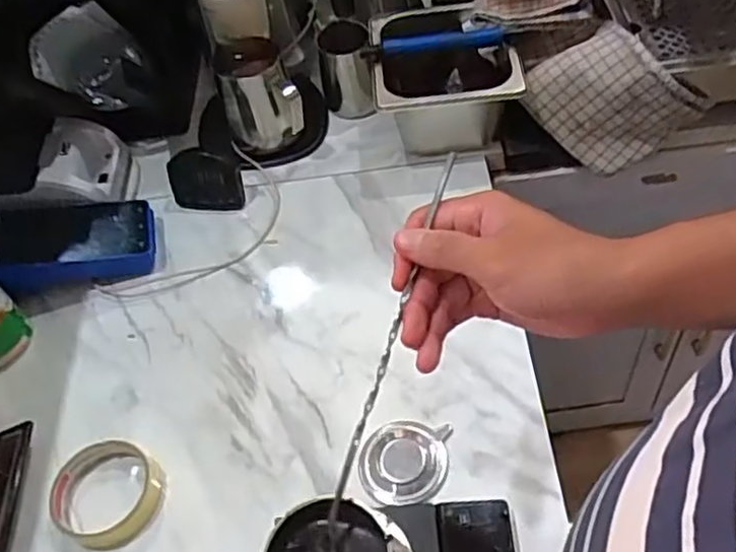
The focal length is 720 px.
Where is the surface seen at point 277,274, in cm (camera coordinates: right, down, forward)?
(-9.2, -0.2, 74.8)

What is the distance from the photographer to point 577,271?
0.370m

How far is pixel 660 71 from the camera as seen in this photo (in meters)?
0.706

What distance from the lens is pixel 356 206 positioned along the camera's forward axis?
0.785 meters

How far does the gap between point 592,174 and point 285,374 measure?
425 mm

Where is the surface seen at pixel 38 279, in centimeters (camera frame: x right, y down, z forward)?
(-32.5, 0.3, 73.7)

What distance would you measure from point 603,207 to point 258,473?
0.513 metres

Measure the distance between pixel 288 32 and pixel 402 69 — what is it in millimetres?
215

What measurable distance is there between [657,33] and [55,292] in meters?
0.685

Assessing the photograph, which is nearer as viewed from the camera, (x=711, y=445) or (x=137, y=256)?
(x=711, y=445)

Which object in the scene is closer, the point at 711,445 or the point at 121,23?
the point at 711,445

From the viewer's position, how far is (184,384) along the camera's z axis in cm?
69.2

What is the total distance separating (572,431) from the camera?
1420 millimetres

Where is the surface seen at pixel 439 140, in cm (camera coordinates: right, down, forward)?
(8.0, -15.2, 79.7)

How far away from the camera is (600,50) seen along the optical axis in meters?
0.738

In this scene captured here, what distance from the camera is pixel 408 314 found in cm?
40.7

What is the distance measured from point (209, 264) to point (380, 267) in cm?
18.1

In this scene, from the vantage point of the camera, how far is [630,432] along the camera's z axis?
4.751ft

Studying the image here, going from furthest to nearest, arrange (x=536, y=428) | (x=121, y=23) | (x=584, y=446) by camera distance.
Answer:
(x=584, y=446) → (x=121, y=23) → (x=536, y=428)

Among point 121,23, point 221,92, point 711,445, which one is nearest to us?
point 711,445

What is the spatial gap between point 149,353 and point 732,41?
26.81 inches

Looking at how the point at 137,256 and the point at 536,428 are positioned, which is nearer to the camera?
the point at 536,428

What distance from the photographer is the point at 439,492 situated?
0.587m
